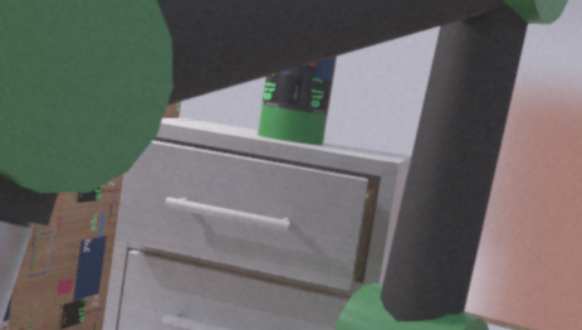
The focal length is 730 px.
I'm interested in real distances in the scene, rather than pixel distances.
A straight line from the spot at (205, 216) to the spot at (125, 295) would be 7 inches long.
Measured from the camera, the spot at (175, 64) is 15 inches away.
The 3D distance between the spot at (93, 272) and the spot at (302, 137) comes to 29 inches.
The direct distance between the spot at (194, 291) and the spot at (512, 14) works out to 19 inches.
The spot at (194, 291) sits 35 inches from the camera.
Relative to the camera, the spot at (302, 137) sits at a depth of 36 inches.
